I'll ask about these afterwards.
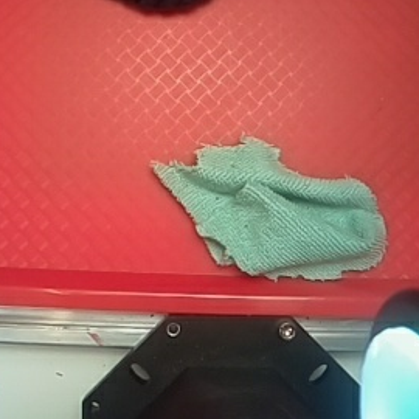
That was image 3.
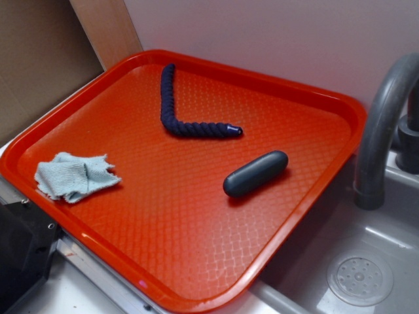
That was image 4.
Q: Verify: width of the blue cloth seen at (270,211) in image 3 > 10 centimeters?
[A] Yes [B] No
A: B
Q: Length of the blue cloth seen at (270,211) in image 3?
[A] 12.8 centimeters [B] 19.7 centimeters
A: A
